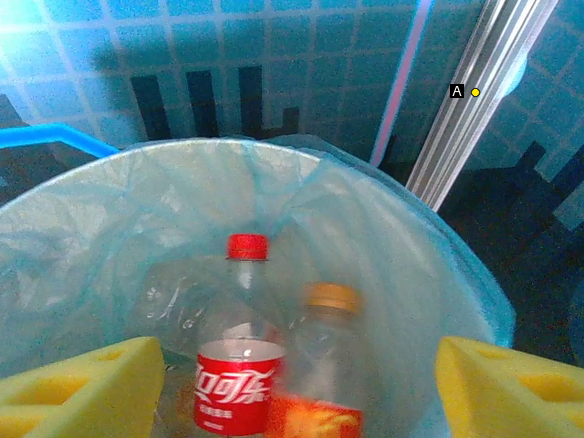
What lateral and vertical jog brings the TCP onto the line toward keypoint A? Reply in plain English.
Approximately 176 mm to the right and 34 mm up.

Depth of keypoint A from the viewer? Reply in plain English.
349 mm.

